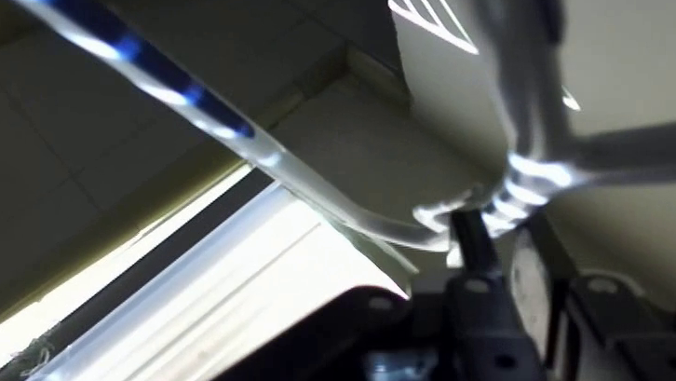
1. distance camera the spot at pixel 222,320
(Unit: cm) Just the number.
40.5
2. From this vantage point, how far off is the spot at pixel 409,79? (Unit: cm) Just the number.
43.5
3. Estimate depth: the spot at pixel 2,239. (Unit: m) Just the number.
0.471
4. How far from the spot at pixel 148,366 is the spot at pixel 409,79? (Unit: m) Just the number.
0.233
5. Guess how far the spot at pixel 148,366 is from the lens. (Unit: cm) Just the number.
39.6
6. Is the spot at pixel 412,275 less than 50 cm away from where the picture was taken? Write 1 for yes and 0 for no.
1
